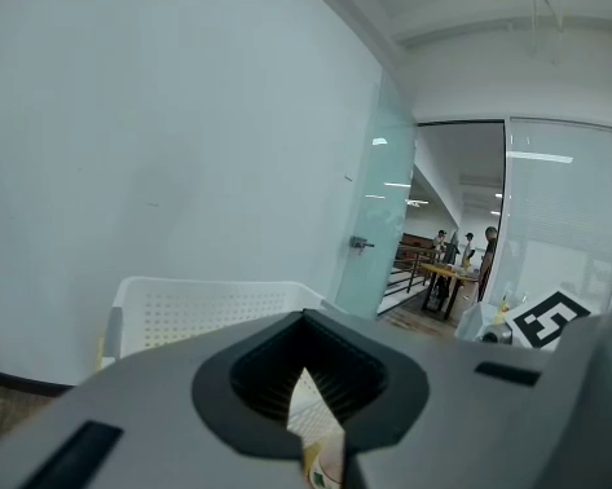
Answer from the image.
Query: What's the depth of the spot at column 149, row 65 in this frame?
Result: Around 39.7 cm.
Query: What depth would a depth sensor at the camera report for the spot at column 299, row 155?
Result: Around 94.8 cm.
Query: Say how far the basket at column 201, row 311 is from the spot at column 167, row 124.
Result: Around 65.8 cm.
Query: Need the farther of the basket at column 201, row 311 and the spot at column 374, row 237 from the camera.
Result: The spot at column 374, row 237.
Query: Quick one: the spot at column 399, row 311 nearer the lens than the spot at column 246, row 194? Reply YES or NO.
Result: NO.
Query: How far back from the lens is the spot at column 470, row 183?
Result: Around 361.4 cm.
Query: Checking: how far is the spot at column 374, row 237 from the spot at column 246, row 194?
Result: Around 110.2 cm.
